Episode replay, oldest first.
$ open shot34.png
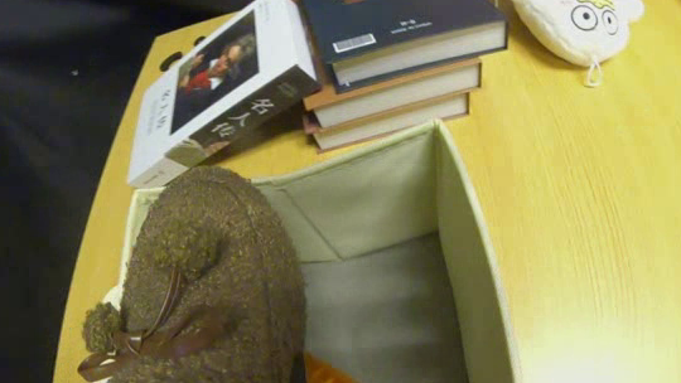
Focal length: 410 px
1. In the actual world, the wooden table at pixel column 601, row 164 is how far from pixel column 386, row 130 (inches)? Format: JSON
{"result_in": 8.9}
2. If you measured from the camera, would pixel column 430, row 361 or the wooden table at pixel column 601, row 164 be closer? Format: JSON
{"result": "pixel column 430, row 361"}
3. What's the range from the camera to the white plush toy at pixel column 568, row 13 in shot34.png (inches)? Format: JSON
{"result_in": 13.9}
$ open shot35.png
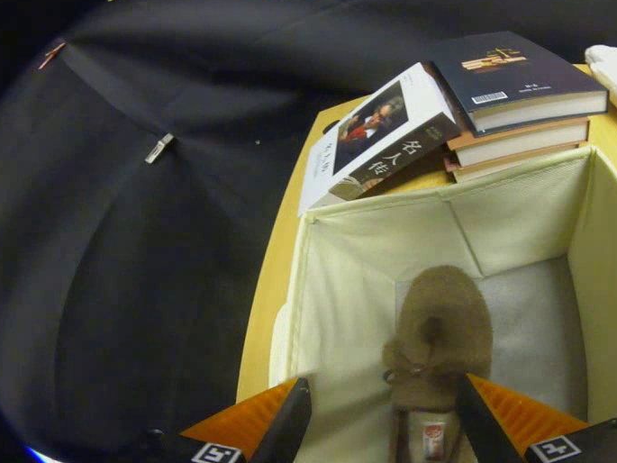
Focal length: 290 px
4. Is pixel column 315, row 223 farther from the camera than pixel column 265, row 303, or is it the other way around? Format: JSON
{"result": "pixel column 265, row 303"}
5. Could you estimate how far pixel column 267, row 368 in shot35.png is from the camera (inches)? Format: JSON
{"result_in": 16.1}
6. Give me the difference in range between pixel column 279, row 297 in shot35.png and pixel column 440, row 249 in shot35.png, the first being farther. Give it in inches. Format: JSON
{"result_in": 9.6}
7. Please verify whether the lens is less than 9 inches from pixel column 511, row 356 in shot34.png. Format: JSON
{"result": true}
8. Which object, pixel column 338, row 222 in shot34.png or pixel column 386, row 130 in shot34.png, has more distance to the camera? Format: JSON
{"result": "pixel column 386, row 130 in shot34.png"}
